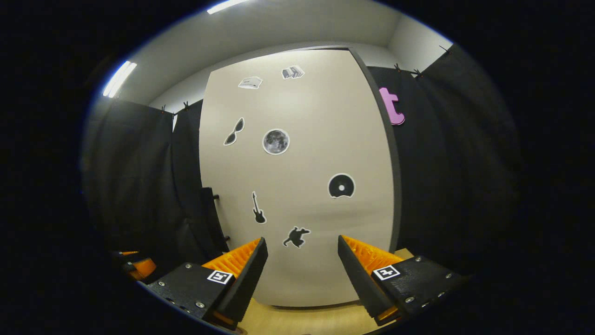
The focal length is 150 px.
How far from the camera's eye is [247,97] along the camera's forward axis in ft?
0.834

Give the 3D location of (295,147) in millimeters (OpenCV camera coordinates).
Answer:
(-5, -45, 244)

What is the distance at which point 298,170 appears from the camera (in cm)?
24.4

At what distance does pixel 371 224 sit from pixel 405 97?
0.877 m

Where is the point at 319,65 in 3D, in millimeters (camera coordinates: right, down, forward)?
(45, -255, 240)

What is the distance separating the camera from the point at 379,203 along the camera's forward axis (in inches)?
9.01

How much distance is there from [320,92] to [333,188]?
0.654 feet

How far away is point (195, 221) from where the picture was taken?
2.369 ft

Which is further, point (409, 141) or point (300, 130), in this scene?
point (409, 141)

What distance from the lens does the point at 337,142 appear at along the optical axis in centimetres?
23.7

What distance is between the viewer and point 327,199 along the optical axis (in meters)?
0.239

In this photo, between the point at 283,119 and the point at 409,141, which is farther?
the point at 409,141

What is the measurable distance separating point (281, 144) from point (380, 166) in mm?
176

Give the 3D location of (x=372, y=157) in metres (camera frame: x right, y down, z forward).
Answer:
(0.126, -0.027, 0.231)

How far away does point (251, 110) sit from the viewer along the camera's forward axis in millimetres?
252

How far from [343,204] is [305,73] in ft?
0.978

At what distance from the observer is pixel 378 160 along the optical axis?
22.9 cm

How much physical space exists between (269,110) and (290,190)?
167 millimetres

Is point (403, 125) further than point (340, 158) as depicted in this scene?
Yes

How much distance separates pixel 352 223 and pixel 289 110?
252 millimetres

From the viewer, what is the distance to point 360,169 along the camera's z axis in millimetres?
233
